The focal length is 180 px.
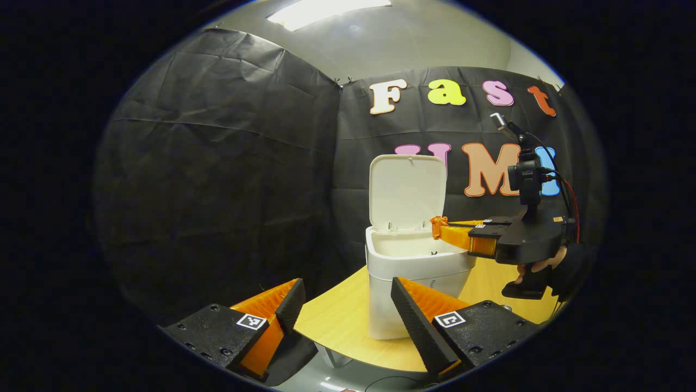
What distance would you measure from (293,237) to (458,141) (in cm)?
100.6

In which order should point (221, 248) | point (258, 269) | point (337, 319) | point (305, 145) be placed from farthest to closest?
1. point (305, 145)
2. point (258, 269)
3. point (221, 248)
4. point (337, 319)

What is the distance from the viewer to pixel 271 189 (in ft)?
2.112

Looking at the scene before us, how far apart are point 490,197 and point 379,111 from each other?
876 millimetres

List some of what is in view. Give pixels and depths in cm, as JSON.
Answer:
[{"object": "table", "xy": [336, 321], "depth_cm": 34.3}]

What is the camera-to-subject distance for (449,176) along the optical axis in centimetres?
79.4

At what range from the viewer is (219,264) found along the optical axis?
42.3 cm

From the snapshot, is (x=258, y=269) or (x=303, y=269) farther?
(x=303, y=269)

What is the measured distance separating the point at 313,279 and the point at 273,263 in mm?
363

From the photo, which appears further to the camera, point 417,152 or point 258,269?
point 417,152

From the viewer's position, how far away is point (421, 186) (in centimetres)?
40.1

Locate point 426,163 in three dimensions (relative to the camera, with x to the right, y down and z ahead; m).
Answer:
(0.193, -0.095, 0.383)

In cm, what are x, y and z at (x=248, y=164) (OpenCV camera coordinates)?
(-35.4, -13.3, 53.0)

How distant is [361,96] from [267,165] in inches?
34.74

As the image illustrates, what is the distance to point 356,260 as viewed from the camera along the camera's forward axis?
3.603 ft

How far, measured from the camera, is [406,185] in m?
0.405

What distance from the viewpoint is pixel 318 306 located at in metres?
0.404

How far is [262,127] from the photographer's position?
1.840 feet
